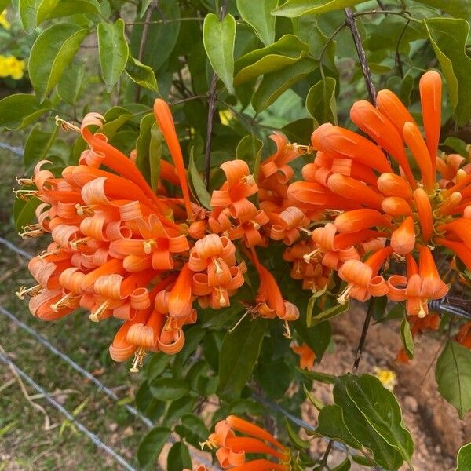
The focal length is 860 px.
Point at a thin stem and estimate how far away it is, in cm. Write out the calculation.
Position in the image: (361, 55)
Opposite edges: (347, 8), (375, 104)
Apparent size = sqrt((375 - 347)^2 + (104 - 8)^2) = 100 px
True size ≈ 5.4 cm
Distance from the camera = focal length * true size / apparent size = 860 * 5.4 / 100 = 46.4 cm
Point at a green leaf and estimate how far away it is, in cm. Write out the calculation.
Position in the image: (365, 430)
Opposite edges: (334, 386), (396, 469)
Apparent size = sqrt((396 - 334)^2 + (469 - 386)^2) = 104 px
True size ≈ 5.4 cm
Distance from the camera = focal length * true size / apparent size = 860 * 5.4 / 104 = 44.7 cm
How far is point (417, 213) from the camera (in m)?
0.428
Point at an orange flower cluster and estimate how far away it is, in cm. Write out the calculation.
Position in the image: (246, 446)
Opposite edges: (209, 435), (289, 461)
Apparent size = sqrt((289 - 209)^2 + (461 - 435)^2) = 84 px
True size ≈ 4.9 cm
Distance from the camera = focal length * true size / apparent size = 860 * 4.9 / 84 = 50.2 cm
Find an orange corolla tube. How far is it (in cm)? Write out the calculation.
Position in the image: (173, 147)
Opposite edges: (158, 98), (190, 217)
Apparent size = sqrt((190 - 158)^2 + (217 - 98)^2) = 123 px
True size ≈ 6.3 cm
Distance from the camera = focal length * true size / apparent size = 860 * 6.3 / 123 = 44.0 cm
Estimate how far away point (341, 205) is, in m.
0.433
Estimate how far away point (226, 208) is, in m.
0.436
